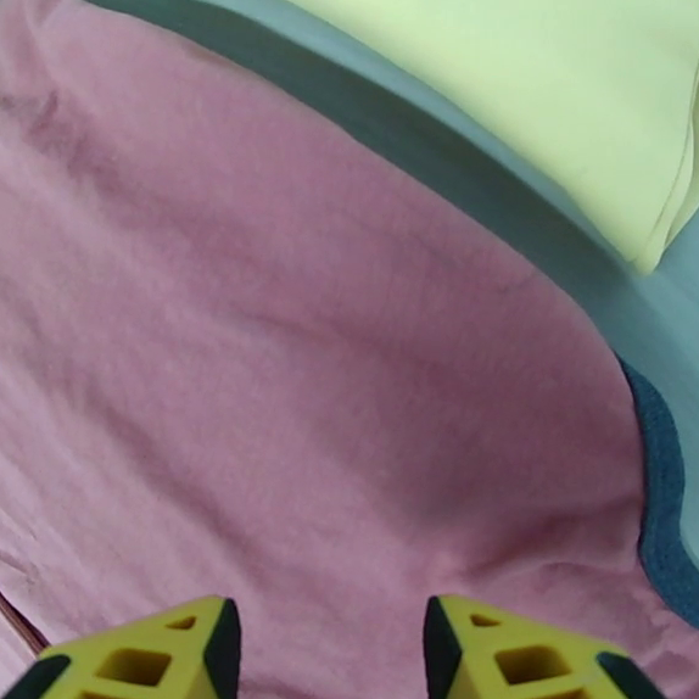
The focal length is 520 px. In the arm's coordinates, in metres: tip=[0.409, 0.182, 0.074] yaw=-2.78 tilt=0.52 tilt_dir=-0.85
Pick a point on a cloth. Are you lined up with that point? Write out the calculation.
Cloth: at (185, 351)
Going straight down, the gripper lands at: (387, 531)
Offset right in the image ~ -0.065 m
Offset up in the image ~ 0.054 m
Image right, in the arm's axes = (cos(yaw), sin(yaw)) = (cos(-2.78), sin(-2.78)) = (-0.935, -0.354)
Image up, in the arm's axes = (-sin(yaw), cos(yaw)) = (0.354, -0.935)
Move = offset right * image right + offset up * image up = -0.065 * (-0.935, -0.354) + 0.054 * (0.354, -0.935) = (0.080, -0.027) m
New position = tip + move = (0.409, 0.182) + (0.080, -0.027) = (0.489, 0.155) m
Length of the move = sqrt(0.080**2 + (-0.027)**2) = 0.084 m
Lined up (within 0.02 m)? 0.084 >= 0.02, so no
